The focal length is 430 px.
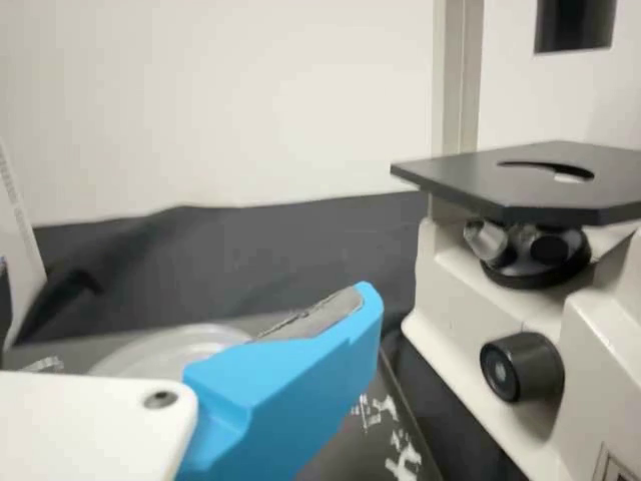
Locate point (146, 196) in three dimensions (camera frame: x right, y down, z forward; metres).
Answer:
(-0.397, -0.097, 0.999)

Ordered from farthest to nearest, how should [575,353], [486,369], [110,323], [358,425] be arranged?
[110,323], [486,369], [575,353], [358,425]

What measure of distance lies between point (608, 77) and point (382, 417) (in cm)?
101.3

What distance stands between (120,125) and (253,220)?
36.5 centimetres

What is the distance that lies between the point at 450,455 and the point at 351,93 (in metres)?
0.785

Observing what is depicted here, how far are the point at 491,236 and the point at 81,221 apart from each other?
95.9cm

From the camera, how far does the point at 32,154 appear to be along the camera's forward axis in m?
0.958

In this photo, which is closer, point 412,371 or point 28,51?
point 412,371

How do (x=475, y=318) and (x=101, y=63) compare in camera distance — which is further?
(x=101, y=63)

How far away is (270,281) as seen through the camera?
0.599 metres

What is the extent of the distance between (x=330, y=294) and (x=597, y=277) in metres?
0.325

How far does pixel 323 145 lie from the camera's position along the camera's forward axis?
97.2 centimetres

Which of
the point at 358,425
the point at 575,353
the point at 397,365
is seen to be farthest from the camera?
the point at 397,365

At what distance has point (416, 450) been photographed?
0.170m

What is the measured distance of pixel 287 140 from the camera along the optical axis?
966 mm

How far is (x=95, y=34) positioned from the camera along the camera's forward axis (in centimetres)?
88.3

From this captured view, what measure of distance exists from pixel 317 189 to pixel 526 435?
766mm

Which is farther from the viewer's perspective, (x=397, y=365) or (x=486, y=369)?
(x=397, y=365)

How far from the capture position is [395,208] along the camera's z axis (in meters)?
0.869

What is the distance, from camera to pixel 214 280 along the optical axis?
2.029ft

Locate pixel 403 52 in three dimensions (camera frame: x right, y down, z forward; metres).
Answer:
(0.171, -0.390, 0.915)

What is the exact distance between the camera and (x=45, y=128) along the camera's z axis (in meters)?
0.941

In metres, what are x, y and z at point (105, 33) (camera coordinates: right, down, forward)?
(-0.431, -0.413, 0.883)
